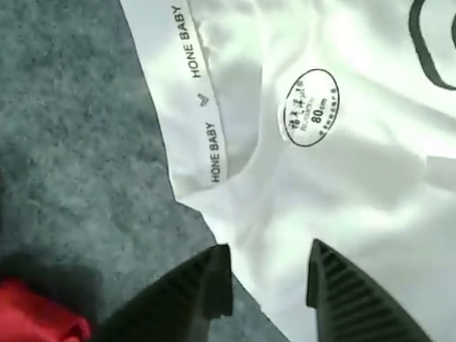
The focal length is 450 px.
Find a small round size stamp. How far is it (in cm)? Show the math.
Position in the image: (311, 109)
Edges: (293, 144), (328, 74)
Size in pixels = √((328 - 293)² + (144 - 74)²) = 78 px
Real size ≈ 3.3 cm
Distance = focal length × real size / size in pixels = 450 × 3.3 / 78 = 19.0 cm
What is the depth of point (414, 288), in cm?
22.5
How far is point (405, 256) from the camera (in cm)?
21.8
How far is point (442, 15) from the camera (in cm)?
17.7
